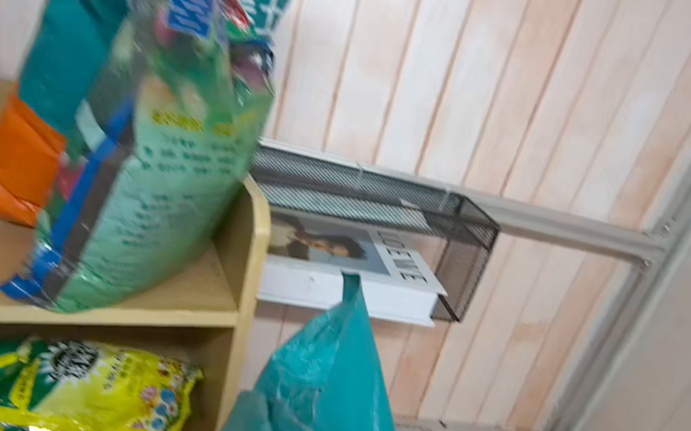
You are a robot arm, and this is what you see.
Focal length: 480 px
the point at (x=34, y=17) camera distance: 556 mm
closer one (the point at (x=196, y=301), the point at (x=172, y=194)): The point at (x=172, y=194)
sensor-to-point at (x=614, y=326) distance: 807 mm
